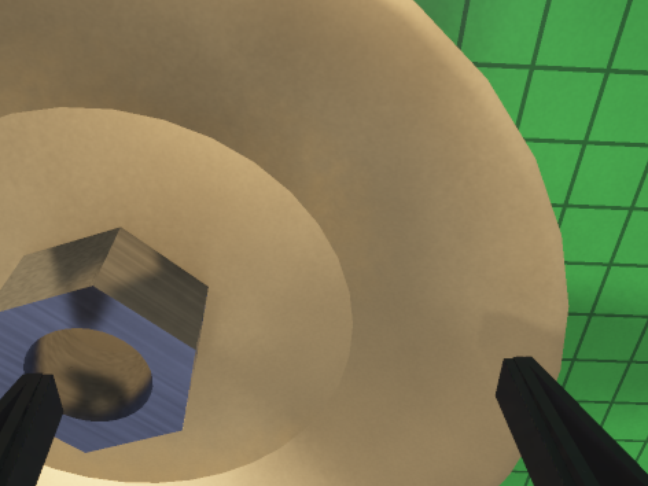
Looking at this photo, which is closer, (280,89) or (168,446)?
(280,89)

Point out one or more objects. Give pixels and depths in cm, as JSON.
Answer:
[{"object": "nut", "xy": [113, 302], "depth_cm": 10.7}, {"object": "plate", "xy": [243, 180], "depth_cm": 11.8}]

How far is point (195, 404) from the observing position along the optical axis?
0.149m

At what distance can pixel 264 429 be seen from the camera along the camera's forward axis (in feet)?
0.508

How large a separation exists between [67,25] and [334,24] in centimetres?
4.2

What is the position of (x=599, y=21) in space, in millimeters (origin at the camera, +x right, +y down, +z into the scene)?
(48, -39, 109)

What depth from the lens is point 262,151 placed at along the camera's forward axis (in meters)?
0.113

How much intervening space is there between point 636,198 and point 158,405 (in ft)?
0.345

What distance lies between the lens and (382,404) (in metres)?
0.145

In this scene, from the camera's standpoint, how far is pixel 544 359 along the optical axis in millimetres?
123

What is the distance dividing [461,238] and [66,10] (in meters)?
0.077

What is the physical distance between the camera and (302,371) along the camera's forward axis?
14.5 cm

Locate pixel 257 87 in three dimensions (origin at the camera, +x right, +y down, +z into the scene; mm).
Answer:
(-11, -26, 102)

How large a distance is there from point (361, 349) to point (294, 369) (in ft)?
0.056

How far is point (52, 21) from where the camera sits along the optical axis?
9.4cm

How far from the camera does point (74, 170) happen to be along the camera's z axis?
0.379 feet
